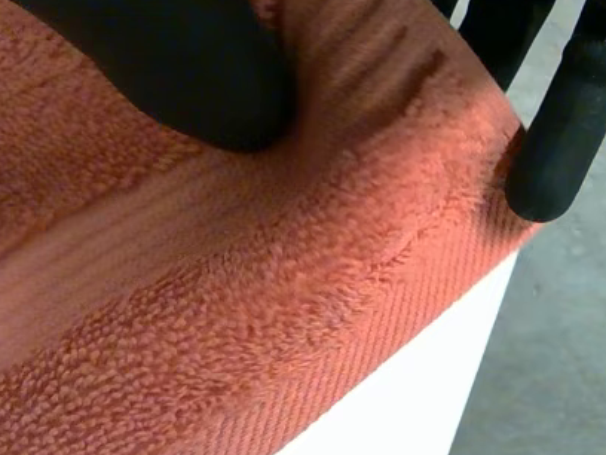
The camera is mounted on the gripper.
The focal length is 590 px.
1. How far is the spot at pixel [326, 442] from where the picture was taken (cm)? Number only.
35.9
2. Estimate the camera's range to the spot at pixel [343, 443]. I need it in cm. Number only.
36.8
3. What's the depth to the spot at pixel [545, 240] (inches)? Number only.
30.0
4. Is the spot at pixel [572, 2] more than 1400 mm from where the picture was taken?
no
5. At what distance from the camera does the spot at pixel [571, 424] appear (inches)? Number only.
36.6
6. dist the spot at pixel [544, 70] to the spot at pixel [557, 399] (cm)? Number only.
54.6
